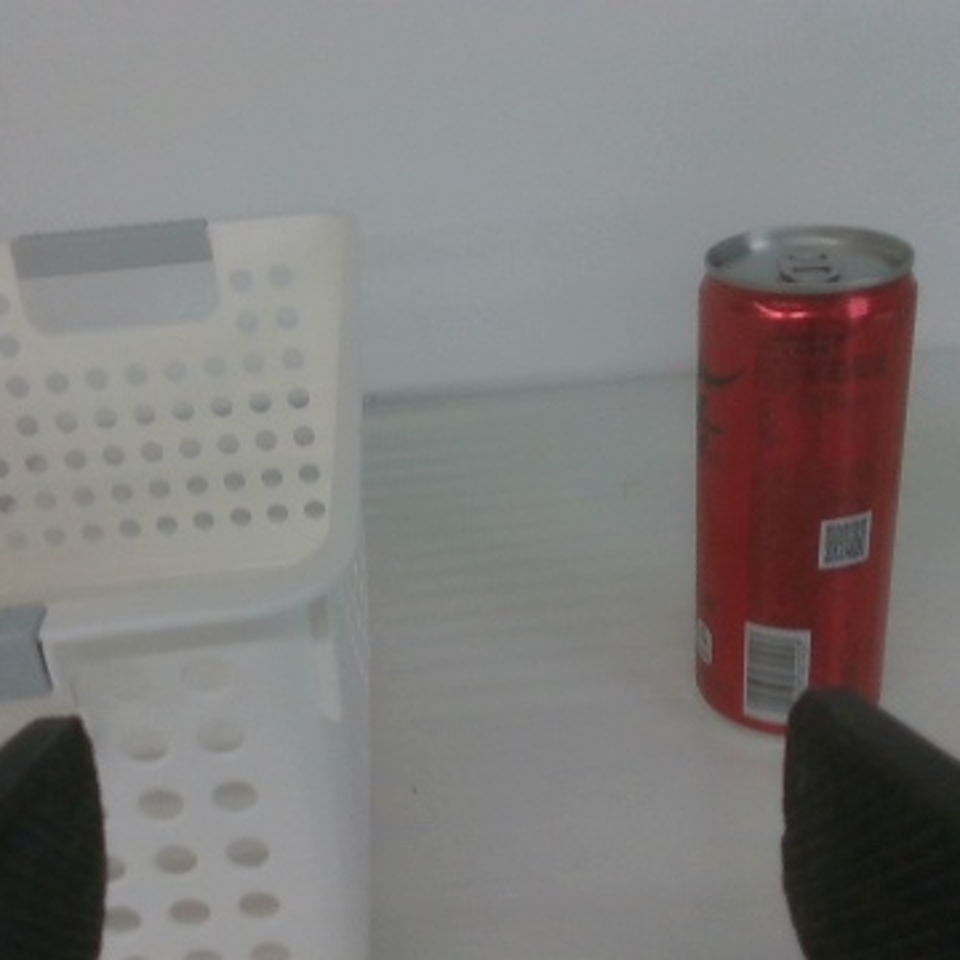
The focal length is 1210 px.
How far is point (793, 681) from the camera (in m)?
0.367
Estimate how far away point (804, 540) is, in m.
0.345
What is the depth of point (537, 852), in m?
0.344
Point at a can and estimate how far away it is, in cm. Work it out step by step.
Position in the image: (806, 294)
Opposite edges: (696, 477), (896, 481)
Size in the image = sqrt((896 - 696)^2 + (481 - 477)^2) = 200 px
Physical size ≈ 5.5 cm
Distance = focal length * physical size / size in the image = 1210 * 5.5 / 200 = 33.3 cm
